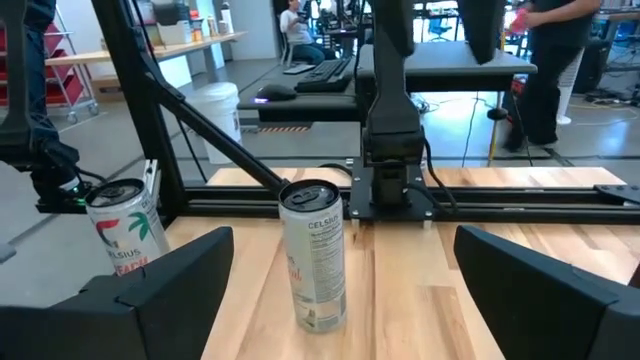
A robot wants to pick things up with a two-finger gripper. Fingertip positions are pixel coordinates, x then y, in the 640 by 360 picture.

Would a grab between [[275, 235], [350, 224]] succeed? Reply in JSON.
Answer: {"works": true}

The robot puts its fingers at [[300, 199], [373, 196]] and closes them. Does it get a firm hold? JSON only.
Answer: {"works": false, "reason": "slips"}

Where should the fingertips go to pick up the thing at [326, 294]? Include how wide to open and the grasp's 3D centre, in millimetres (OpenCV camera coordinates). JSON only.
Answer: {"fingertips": [[270, 226], [353, 218]], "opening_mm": 77, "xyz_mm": [-5, 38, 303]}

